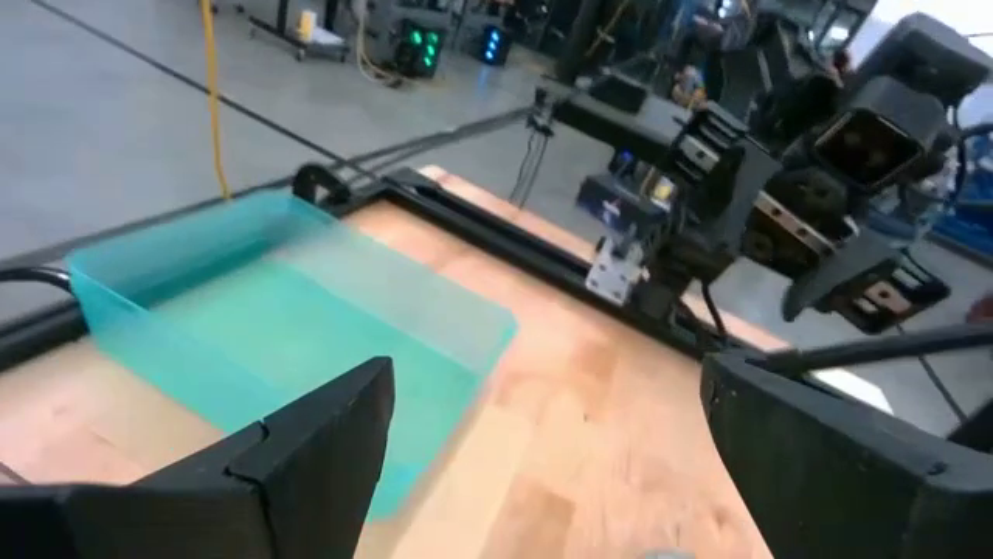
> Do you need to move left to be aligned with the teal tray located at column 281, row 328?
Yes.
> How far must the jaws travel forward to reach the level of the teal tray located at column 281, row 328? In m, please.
0.277 meters.
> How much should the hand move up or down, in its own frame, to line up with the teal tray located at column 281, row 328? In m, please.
0.118 meters down.
